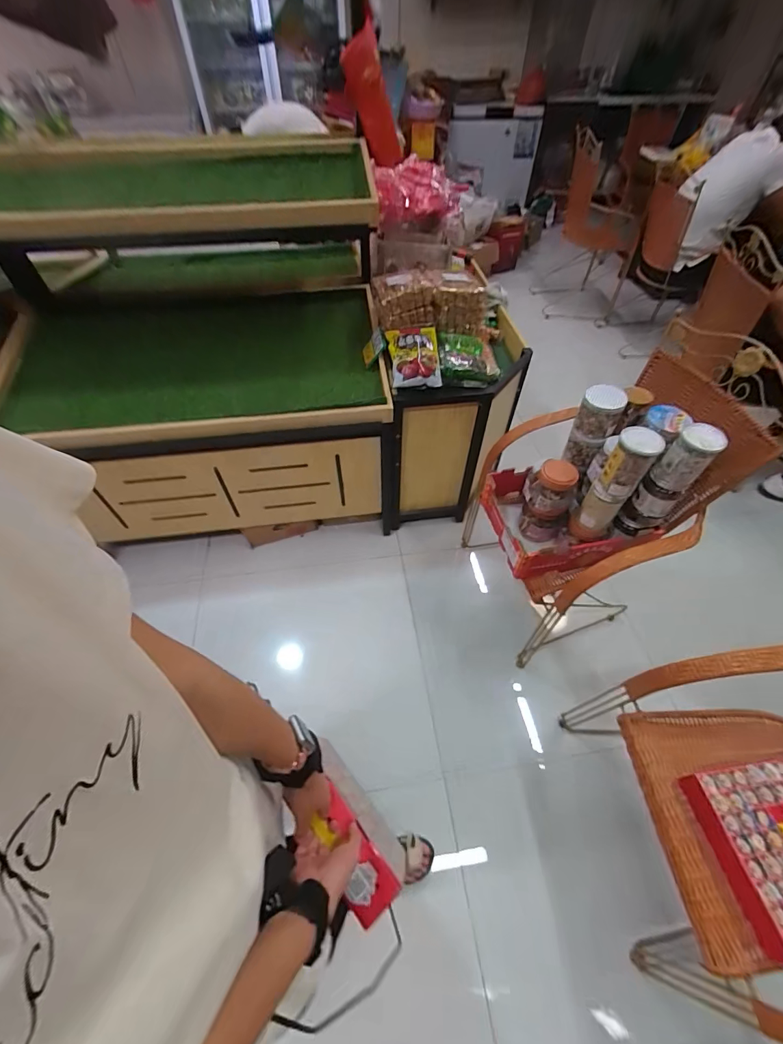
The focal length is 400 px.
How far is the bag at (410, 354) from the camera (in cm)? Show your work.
Edge pixels: (413, 328), (413, 387)
Actual size: about 18.6 cm
Apparent size = 387 - 328 = 59 px
Distance = focal length * actual size / apparent size = 400 * 18.6 / 59 = 126.1 cm
